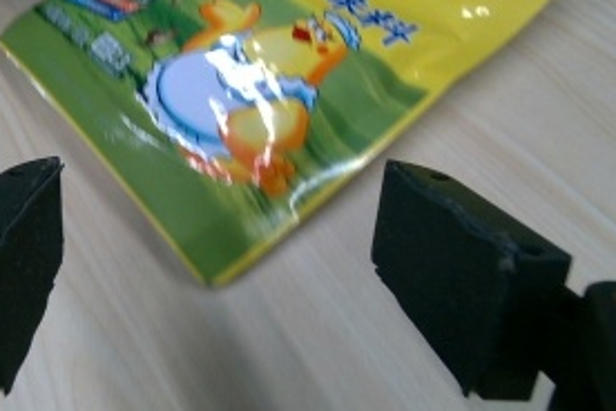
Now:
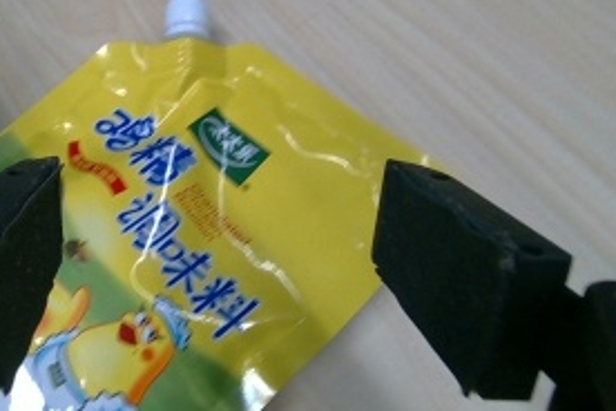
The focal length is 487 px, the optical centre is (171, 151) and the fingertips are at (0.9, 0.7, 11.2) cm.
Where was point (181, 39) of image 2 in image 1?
out of view
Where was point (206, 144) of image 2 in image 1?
out of view
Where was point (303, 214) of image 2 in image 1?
out of view
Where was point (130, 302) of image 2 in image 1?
[301, 12]
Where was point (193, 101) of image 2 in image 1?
out of view
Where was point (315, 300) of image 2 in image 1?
[471, 29]
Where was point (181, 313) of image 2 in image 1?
[350, 24]
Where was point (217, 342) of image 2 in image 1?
[386, 49]
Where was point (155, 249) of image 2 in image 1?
out of view
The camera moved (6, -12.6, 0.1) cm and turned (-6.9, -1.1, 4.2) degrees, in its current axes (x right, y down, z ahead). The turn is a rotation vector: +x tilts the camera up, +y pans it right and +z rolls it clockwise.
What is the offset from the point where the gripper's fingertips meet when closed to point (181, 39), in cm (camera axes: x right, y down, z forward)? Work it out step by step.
Match in image 1: out of view, so can't triangulate
Estimated depth ≈ 21.5 cm
Right of the camera = (x − centre x) × depth / focal length = (181 − 171) × 21.5 / 487 = 0.4 cm
Down from the camera = (y − centre y) × depth / focal length = (39 − 151) × 21.5 / 487 = -4.9 cm
Offset = (right, down, depth) − fingertips = (0.4, -4.9, 21.5) − (0.9, 0.7, 11.2) = (-0.5, -5.6, 10.3) cm
Would closing now pinch that exact spot? no
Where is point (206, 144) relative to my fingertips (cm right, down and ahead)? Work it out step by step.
Match in image 1: out of view, so can't triangulate
Estimated depth ≈ 19.6 cm
Right of the camera = (x − centre x) × depth / focal length = (206 − 171) × 19.6 / 487 = 1.4 cm
Down from the camera = (y − centre y) × depth / focal length = (144 − 151) × 19.6 / 487 = -0.3 cm
Offset = (right, down, depth) − fingertips = (1.4, -0.3, 19.6) − (0.9, 0.7, 11.2) = (0.5, -1.0, 8.4) cm
Would closing now pinch that exact spot? no
